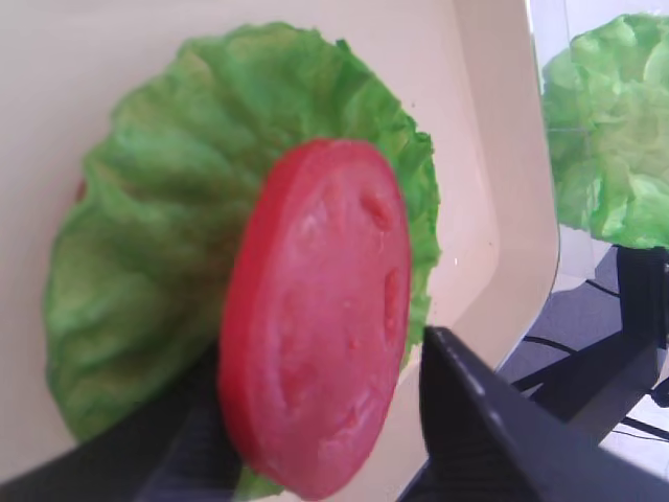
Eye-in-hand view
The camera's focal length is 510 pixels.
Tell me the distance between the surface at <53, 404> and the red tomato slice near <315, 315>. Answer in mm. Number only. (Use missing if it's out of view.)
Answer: 71
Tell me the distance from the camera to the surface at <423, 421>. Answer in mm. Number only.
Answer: 117
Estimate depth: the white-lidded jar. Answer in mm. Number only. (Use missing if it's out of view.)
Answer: missing
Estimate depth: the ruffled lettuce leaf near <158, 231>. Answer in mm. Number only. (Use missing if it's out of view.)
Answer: 106
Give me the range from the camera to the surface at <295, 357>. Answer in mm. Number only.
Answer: 88
